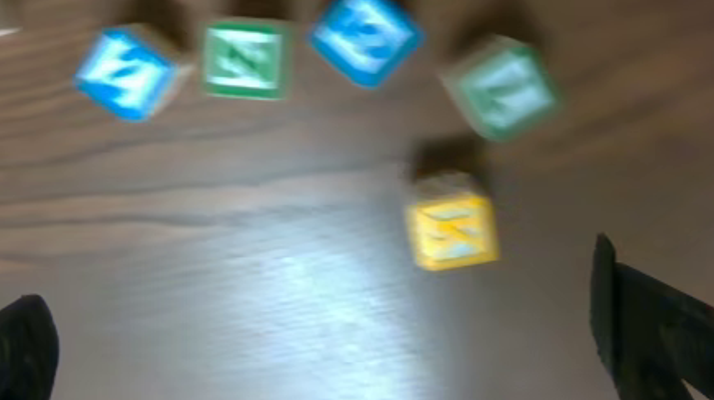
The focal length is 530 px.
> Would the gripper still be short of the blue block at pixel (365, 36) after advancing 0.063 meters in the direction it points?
Yes.
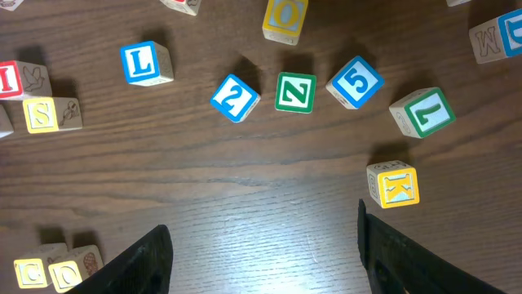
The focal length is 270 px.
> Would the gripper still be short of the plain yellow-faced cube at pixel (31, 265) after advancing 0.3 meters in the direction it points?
No.
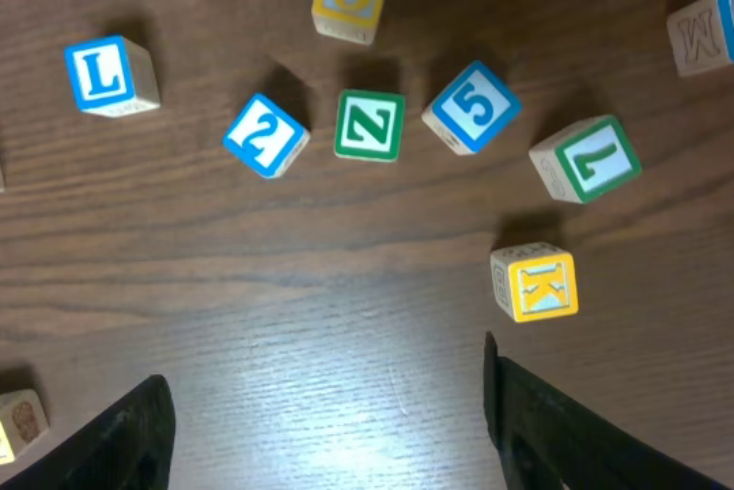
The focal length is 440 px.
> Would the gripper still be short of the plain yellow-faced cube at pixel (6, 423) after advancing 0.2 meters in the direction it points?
No.
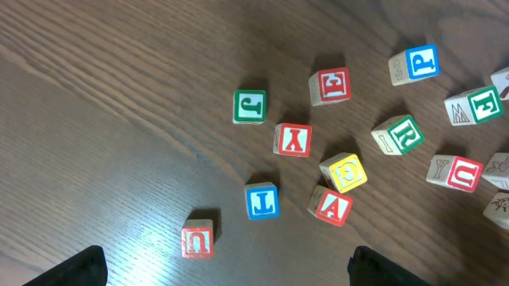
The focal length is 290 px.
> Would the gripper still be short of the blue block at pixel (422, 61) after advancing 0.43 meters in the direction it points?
No.
